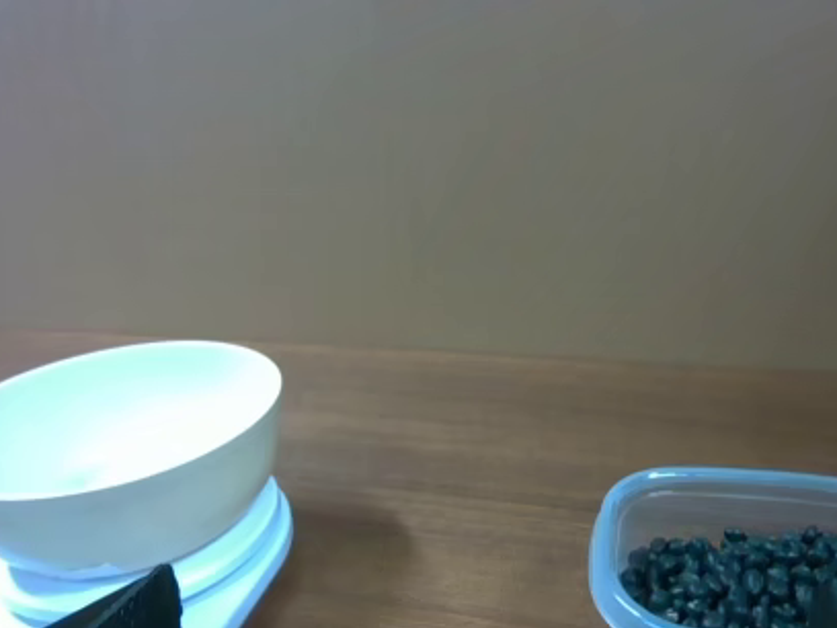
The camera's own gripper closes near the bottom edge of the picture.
The distance between the lens and the scale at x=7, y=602 is 32 cm.
Aligning the TCP with the scale requires a shift to the left.
